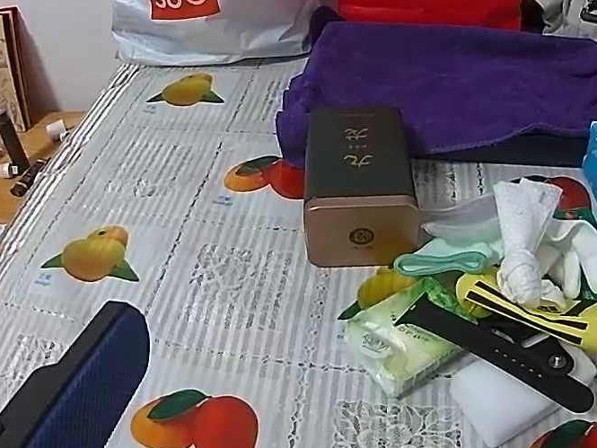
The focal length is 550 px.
Of the two upright gridlines in a rule-of-thirds overlay, which one, left or right, is closer to the black strap near column 507, row 348? Answer: right
After a horizontal flip of the picture, which one should I tell a viewer is the rightmost, the green wipes packet near column 399, row 335 or the black strap near column 507, row 348? Answer: the green wipes packet
